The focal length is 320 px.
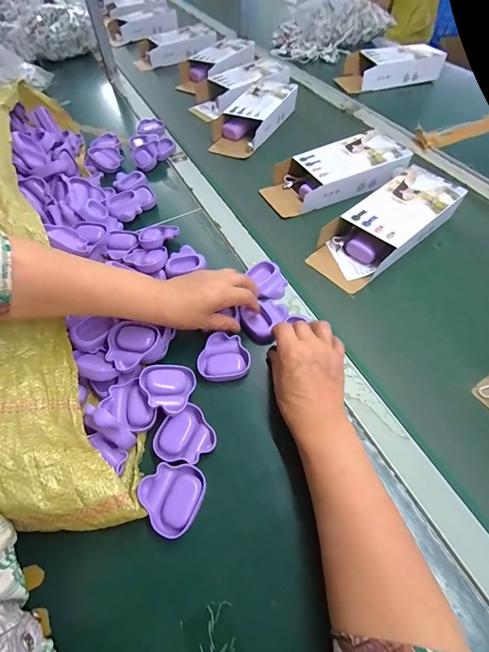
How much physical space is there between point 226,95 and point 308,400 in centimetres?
72.0

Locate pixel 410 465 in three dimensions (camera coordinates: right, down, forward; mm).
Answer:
(171, 146, 336)

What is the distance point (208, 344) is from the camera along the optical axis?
40.6 centimetres

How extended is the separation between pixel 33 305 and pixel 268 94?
2.201 feet

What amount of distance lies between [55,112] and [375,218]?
63.9 centimetres

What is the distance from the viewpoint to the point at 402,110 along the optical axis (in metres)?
0.874

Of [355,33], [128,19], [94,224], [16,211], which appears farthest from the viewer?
[128,19]

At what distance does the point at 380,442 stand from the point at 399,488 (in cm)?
4.5

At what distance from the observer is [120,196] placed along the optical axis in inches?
21.85

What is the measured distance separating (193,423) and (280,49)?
1.095m

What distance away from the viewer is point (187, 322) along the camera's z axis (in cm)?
36.8

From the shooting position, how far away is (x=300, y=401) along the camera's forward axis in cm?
31.7

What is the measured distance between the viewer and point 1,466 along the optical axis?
253 mm

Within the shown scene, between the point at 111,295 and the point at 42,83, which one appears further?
the point at 42,83

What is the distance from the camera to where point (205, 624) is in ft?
0.875

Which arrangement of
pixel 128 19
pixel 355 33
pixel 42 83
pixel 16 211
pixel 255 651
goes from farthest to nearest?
1. pixel 128 19
2. pixel 355 33
3. pixel 42 83
4. pixel 16 211
5. pixel 255 651

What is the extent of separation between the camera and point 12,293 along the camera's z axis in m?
0.282

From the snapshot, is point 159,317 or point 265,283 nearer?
point 159,317

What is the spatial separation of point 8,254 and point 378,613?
0.404 m

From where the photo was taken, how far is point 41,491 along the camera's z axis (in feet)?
0.849

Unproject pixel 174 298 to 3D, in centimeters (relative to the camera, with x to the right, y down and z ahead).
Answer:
(-7.7, -3.0, 34.6)

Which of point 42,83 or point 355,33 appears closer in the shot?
point 42,83

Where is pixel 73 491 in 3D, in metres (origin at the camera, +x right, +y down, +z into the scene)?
(-0.146, 0.141, 0.264)
